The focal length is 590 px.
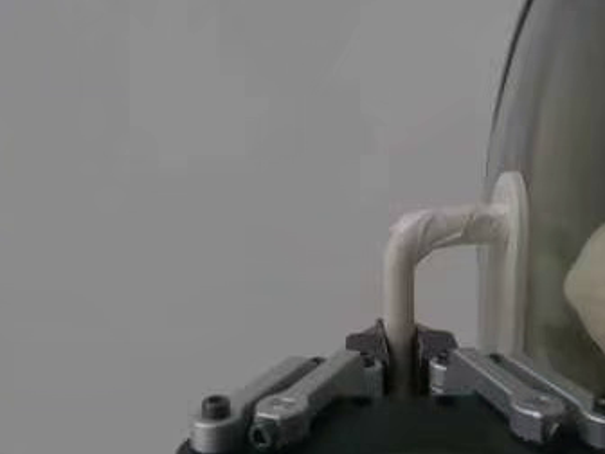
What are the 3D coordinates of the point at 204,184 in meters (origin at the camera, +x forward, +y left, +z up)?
(0.511, 0.081, 0.036)

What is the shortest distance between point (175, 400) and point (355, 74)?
0.312m

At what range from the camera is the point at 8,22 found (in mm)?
527

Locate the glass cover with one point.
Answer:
(560, 139)

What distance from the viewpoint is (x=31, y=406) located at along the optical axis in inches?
20.40

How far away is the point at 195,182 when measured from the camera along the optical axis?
511 mm

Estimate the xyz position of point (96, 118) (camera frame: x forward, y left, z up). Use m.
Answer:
(0.519, 0.174, 0.093)

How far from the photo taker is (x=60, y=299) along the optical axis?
1.701 feet

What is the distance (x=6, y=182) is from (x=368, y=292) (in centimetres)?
31.9

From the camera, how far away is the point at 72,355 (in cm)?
51.7

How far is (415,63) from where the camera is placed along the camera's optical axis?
1.618ft

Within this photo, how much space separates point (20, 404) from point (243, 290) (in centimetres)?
20.6

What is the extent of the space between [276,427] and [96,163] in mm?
417

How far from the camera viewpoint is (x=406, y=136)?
49.3 cm

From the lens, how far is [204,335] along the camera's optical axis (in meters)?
0.509

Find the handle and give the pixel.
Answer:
[416,247]
